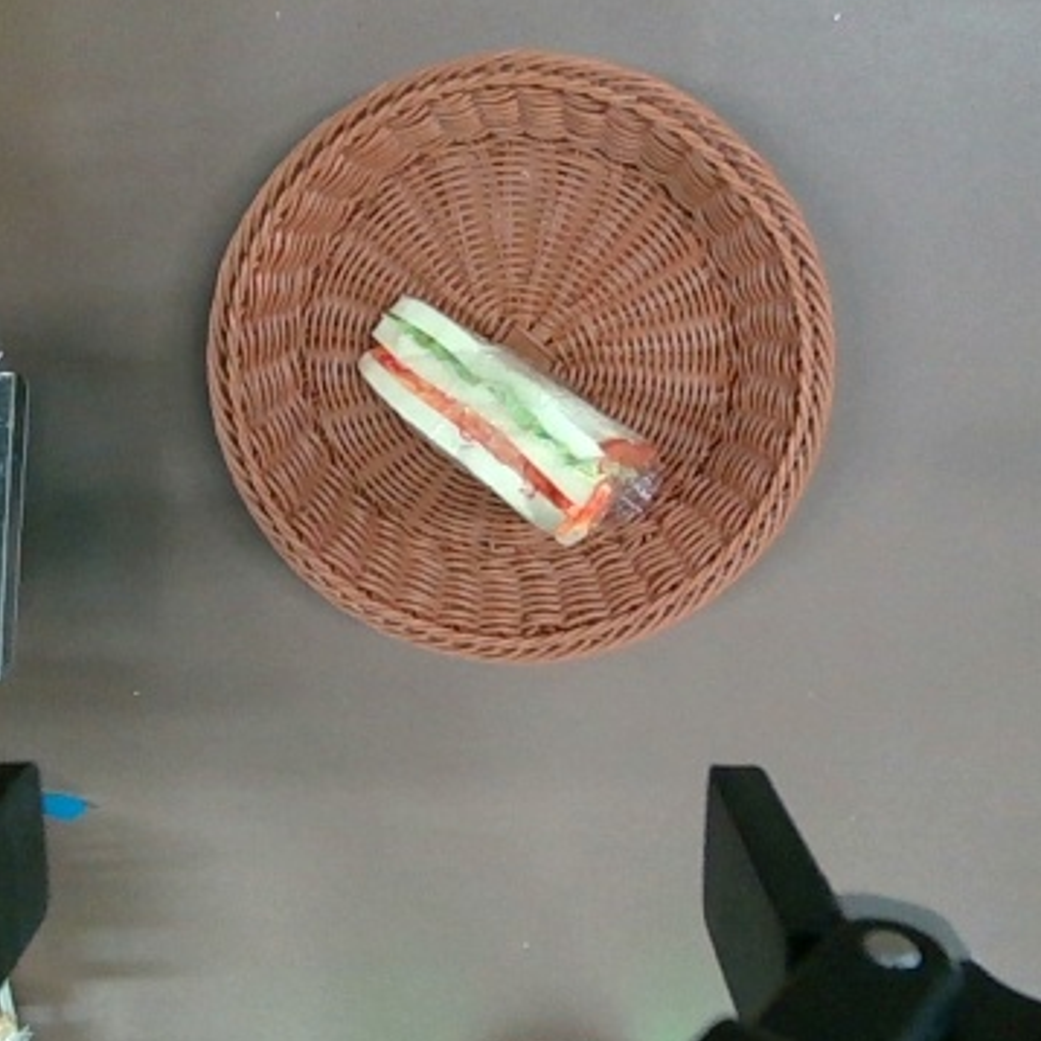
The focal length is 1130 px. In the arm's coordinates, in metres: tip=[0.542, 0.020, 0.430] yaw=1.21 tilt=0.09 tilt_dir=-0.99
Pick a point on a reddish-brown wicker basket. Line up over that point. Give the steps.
Reddish-brown wicker basket: pixel (553, 196)
Spot straight below the gripper: (477, 346)
Error right in the picture ≈ 0.036 m
Error up in the picture ≈ 0.066 m
Picture right, in the arm's axes = (cos(yaw), sin(yaw)) = (cos(1.21), sin(1.21)) = (0.353, 0.936)
Picture up, in the arm's axes = (-sin(yaw), cos(yaw)) = (-0.936, 0.353)
Move = error right * picture right + error up * picture up = 0.036 * (0.353, 0.936) + 0.066 * (-0.936, 0.353) = (-0.049, 0.057) m
New position = tip + move = (0.542, 0.020) + (-0.049, 0.057) = (0.493, 0.077) m
Distance to move = sqrt((-0.049)^2 + 0.057^2) = 0.075 m
Lined up before the move (within 0.02 m)? 0.075 >= 0.02, so no
